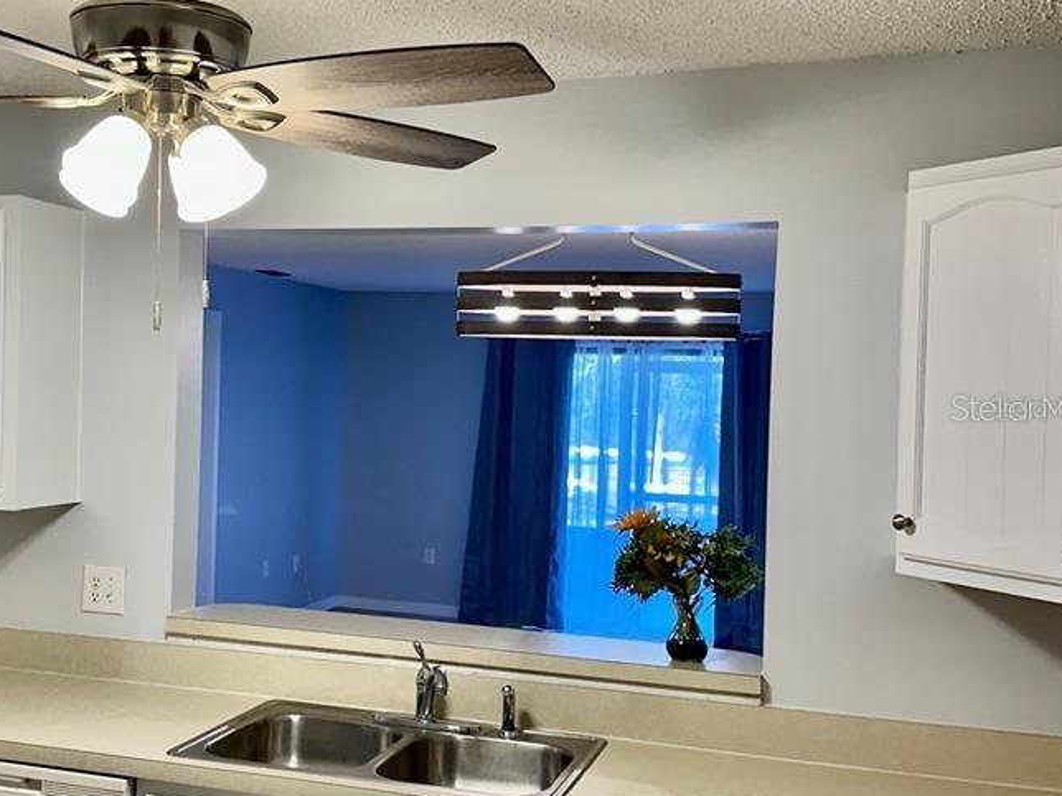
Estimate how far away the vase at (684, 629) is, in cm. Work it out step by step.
Endpoints: (687, 590), (687, 666)
True size: about 16.9 cm
Size in the image = 666 - 590 = 76 px
Focal length: about 1370 px
Distance = focal length * true size / size in the image = 1370 * 16.9 / 76 = 304.6 cm
